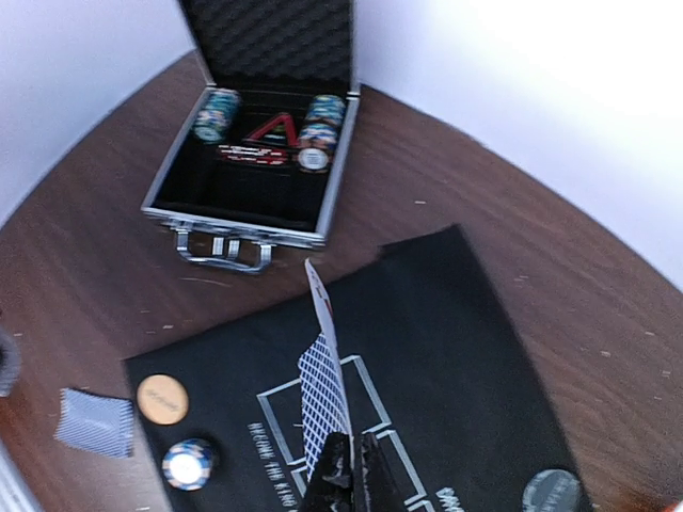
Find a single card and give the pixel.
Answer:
(321, 384)

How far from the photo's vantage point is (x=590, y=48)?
0.848 feet

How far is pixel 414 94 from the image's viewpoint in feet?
1.506

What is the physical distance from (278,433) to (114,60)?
0.631m

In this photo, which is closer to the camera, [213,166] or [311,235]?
[311,235]

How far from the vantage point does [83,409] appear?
289 millimetres

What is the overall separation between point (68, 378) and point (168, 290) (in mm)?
162

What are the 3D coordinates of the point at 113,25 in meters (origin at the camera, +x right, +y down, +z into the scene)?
(-0.387, -0.380, 0.432)

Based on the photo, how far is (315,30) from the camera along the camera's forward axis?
1.151 feet

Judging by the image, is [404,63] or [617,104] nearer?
[617,104]

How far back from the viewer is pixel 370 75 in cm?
47.6

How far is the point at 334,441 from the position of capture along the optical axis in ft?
0.275

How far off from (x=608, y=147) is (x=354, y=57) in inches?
12.12

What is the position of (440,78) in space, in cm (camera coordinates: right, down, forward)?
(11.9, -22.2, 41.3)

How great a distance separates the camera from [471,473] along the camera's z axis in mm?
278

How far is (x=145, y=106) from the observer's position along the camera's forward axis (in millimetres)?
475

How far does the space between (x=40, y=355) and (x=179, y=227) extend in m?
0.244

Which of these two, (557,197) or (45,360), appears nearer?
(45,360)
